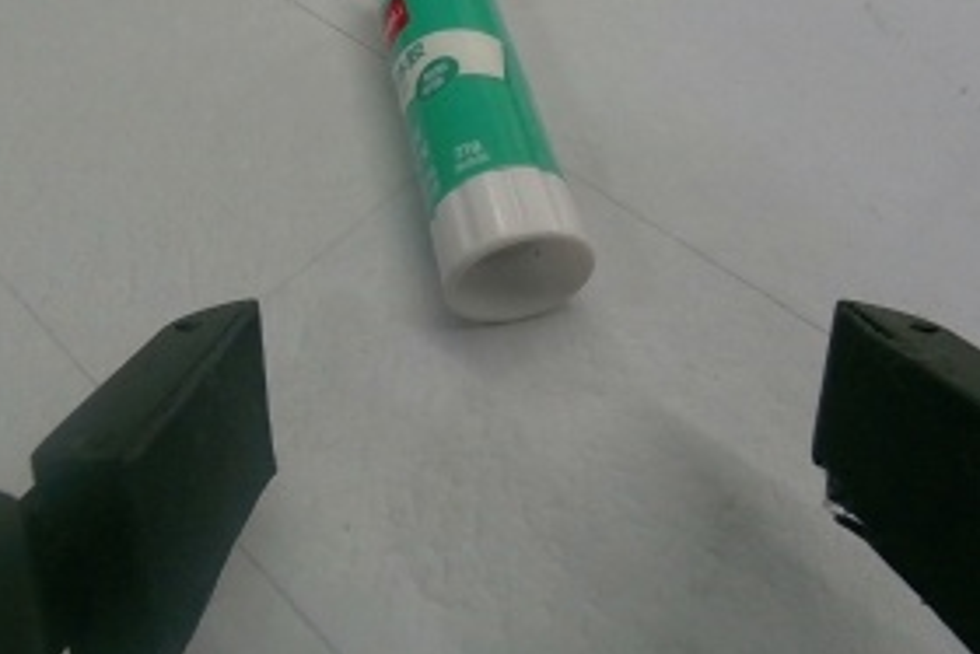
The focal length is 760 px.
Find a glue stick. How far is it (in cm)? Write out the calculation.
Location: (470, 113)
Edge pixels: (402, 124), (531, 92)
Apparent size = √((531 - 402)² + (124 - 92)²) = 133 px
Real size ≈ 2.4 cm
Depth = focal length · real size / apparent size = 760 · 2.4 / 133 = 13.7 cm
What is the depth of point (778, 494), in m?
0.122
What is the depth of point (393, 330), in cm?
14.0
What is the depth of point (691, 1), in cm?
18.4
